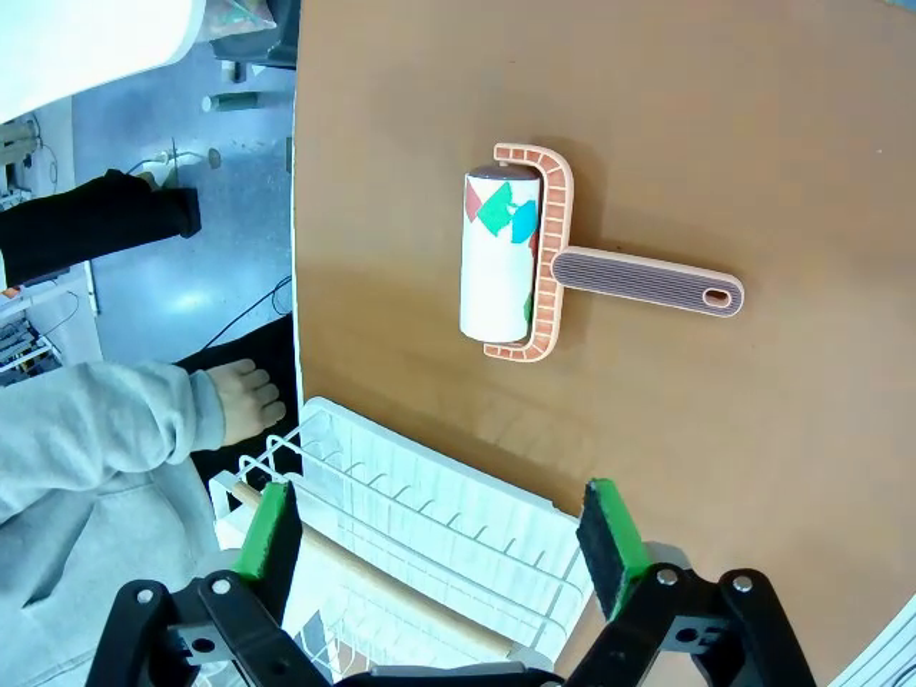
If the lint roller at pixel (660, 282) were nudged slightly to the right in the image, would the gap between it and the roll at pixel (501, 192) in the photo shrink?

no

If a crop mistakenly cut the lint roller out of the photo, which half was kept, left or right?

left

